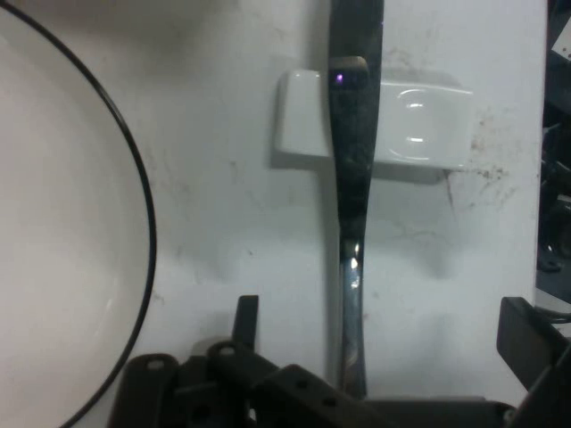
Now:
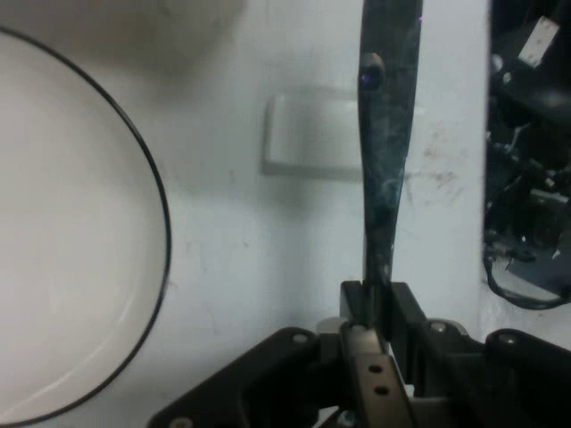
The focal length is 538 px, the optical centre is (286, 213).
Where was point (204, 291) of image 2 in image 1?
[199, 308]
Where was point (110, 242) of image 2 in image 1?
[84, 247]
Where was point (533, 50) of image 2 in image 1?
[566, 43]
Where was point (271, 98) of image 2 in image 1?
[284, 74]
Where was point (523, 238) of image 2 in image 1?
[549, 247]
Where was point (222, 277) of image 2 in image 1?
[220, 292]
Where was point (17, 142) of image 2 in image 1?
out of view
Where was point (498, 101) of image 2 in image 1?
hidden
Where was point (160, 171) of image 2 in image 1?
[147, 162]
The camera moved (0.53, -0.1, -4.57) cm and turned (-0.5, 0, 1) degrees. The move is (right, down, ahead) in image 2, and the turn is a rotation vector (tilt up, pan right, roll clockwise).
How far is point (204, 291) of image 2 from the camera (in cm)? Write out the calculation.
Same point in image 1: (199, 308)
Lens distortion: small
Corrected for the turn = (199, 308) rotated by (0.5, 0, -1) degrees = (201, 305)
Shift in y = 305 - 291 = 14 px
Pixels from centre = 305 - 213 = 92 px
Depth = (focal length * move down - pixels from centre * move ahead) / shift = (538 * (-0.1) - 92 * (-4.57)) / 14 = (-53.8 - (-420.44)) / 14 = 366.64 / 14 = 26.2 cm
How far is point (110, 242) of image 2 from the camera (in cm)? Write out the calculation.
Same point in image 1: (84, 247)
Lens distortion: small
Corrected for the turn = (84, 247) rotated by (0.5, 0, -1) degrees = (85, 246)
Shift in x = 85 - 110 = -25 px
Pixels from centre = 85 - 286 = -201 px
Depth = (focal length * move right - pixels from centre * move ahead) / shift = (538 * 0.53 - (-201) * (-4.57)) / (-25) = (285.14 - 918.57) / (-25) = -633.43 / (-25) = 25.3 cm
